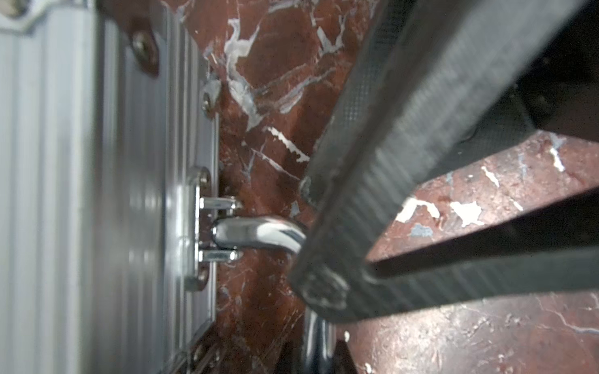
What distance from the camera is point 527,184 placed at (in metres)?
0.10

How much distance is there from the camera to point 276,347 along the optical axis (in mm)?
108

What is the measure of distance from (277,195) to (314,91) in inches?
1.68

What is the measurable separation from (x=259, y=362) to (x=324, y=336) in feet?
0.15

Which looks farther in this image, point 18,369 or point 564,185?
point 564,185

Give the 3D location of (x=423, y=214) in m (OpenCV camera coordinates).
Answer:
(0.050, 0.011, 0.107)

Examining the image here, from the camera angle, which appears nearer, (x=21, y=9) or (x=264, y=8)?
(x=21, y=9)

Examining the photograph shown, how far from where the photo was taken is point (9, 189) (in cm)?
5.1

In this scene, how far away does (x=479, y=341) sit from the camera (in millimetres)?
103

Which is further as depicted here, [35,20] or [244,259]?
[244,259]

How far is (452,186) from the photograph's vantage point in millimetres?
107

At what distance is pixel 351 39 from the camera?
113mm

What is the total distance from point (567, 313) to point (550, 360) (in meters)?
0.02

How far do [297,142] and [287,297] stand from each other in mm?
59

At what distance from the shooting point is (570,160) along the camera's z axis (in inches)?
4.12

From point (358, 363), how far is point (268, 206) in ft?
0.23

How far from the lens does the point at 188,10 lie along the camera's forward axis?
0.388 ft

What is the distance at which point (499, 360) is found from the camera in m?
0.10

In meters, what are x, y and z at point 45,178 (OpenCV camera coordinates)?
(-0.045, -0.001, 0.051)

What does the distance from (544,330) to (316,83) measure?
0.13 metres

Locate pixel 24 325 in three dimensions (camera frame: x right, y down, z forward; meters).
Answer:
(-0.048, 0.023, 0.049)
